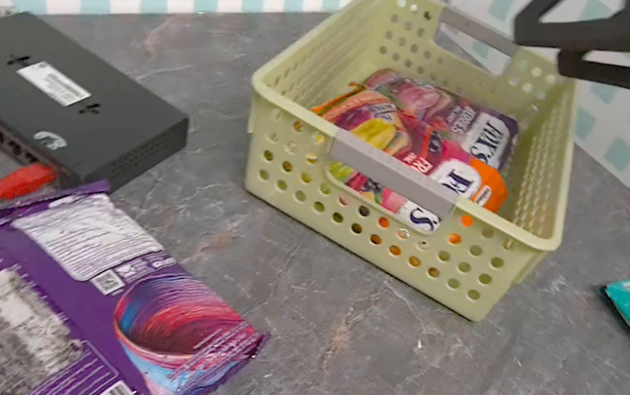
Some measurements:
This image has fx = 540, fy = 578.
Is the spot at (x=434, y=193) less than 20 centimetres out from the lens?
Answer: No
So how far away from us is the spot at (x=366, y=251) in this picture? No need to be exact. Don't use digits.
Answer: Thirty-eight centimetres
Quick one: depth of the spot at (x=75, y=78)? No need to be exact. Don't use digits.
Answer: Forty centimetres
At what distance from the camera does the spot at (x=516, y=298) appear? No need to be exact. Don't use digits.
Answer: Forty centimetres
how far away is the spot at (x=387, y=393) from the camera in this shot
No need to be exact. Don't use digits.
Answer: Thirty-one centimetres
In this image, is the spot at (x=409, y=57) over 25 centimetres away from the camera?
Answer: Yes
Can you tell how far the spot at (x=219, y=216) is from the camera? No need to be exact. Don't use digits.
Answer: Thirty-seven centimetres
